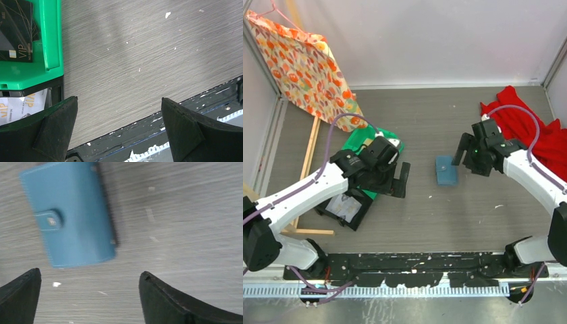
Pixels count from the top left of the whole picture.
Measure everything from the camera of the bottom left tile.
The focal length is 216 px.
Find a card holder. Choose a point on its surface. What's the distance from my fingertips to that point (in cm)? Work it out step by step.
Where the fingertips would meet: at (89, 274), depth ~ 14.9 cm
Card holder: at (71, 210), depth ~ 20.1 cm
Ahead = object depth - fingertip depth = 20.1 - 14.9 = 5.2 cm
Right of the fingertips ~ -1.7 cm
Down from the fingertips ~ -5.3 cm
Total distance = sqrt(ahead**2 + right**2 + down**2) = sqrt(5.2**2 + (-1.7)**2 + (-5.3)**2) = 7.6 cm
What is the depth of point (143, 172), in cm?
20.0
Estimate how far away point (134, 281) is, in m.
0.247
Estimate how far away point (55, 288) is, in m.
0.292
